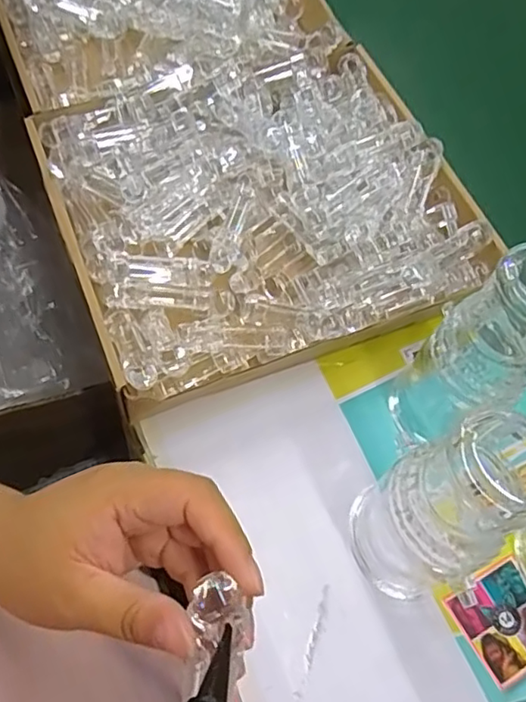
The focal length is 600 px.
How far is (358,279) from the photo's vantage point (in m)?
0.45

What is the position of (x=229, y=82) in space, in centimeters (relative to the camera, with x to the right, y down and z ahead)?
(-2.8, -22.7, 51.7)

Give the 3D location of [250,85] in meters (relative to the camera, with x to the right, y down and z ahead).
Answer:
(-0.011, -0.227, 0.522)

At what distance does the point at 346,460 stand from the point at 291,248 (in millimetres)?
182

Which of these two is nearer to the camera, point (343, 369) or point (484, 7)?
point (343, 369)

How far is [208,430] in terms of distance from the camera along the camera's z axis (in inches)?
17.25

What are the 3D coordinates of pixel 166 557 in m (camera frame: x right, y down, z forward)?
(-0.041, 0.089, 0.256)

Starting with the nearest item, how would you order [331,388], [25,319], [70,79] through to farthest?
[331,388] < [70,79] < [25,319]

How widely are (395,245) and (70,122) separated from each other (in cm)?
28.2

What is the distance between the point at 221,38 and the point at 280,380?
0.35 metres

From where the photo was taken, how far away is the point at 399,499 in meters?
0.33

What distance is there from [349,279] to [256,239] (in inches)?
3.88

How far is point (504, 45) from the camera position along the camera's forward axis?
784 millimetres

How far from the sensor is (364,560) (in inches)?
16.05

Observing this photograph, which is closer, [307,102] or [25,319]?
[307,102]

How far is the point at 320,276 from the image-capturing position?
463mm

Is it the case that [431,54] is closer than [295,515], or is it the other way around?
[295,515]

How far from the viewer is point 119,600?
223 millimetres

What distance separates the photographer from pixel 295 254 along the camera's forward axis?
50.4 centimetres

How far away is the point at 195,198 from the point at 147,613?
0.34 metres

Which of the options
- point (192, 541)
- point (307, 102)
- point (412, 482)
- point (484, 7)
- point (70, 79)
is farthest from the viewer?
point (484, 7)

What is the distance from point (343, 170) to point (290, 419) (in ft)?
0.66

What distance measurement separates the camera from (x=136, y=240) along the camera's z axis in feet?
1.55
